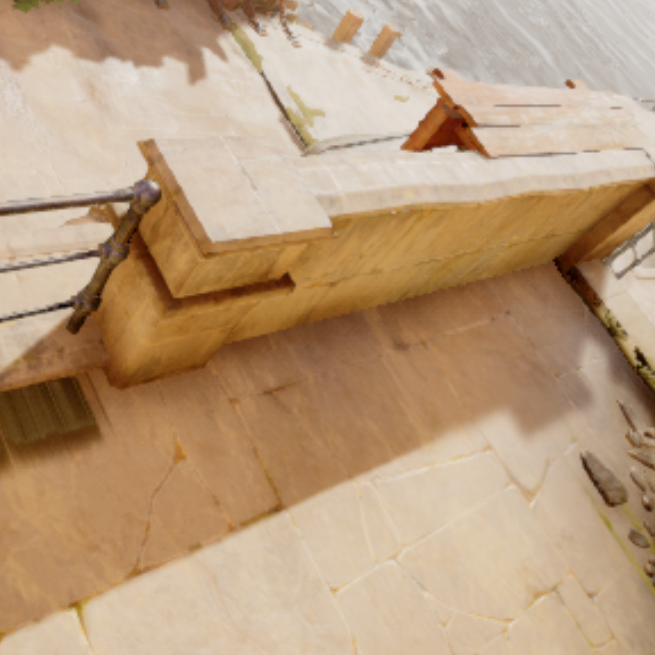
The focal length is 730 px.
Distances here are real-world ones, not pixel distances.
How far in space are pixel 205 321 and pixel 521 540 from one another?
228 cm

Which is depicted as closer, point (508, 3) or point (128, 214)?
point (128, 214)

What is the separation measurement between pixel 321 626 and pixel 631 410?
327 centimetres

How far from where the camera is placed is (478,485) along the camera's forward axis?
14.1 ft

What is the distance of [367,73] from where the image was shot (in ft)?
67.8

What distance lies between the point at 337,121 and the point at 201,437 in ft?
48.6

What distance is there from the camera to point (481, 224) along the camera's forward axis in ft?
14.3

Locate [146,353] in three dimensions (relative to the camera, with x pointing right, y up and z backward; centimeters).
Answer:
(-80, -11, -316)

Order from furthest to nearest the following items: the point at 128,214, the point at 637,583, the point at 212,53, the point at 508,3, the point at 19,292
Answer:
the point at 508,3
the point at 212,53
the point at 19,292
the point at 637,583
the point at 128,214

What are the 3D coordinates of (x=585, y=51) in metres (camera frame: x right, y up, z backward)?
(15.00, 16.25, -42.67)

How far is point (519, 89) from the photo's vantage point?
16.1 feet

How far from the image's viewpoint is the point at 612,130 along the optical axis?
5.39 m

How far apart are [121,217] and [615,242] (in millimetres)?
4655

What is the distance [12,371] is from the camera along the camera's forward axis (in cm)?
301

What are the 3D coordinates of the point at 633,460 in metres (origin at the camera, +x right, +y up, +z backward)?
(2.12, -0.91, -5.23)

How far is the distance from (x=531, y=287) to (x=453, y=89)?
2033 millimetres

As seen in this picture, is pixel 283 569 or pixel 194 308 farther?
pixel 283 569

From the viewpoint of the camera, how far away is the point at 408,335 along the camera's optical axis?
4.70m

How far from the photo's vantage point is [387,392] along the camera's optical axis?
4.31 m

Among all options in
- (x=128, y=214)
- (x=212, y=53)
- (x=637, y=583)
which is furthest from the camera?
(x=212, y=53)

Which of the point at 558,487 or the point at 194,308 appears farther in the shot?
the point at 558,487

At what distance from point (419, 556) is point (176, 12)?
14.1m

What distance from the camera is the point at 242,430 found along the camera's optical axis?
3613mm
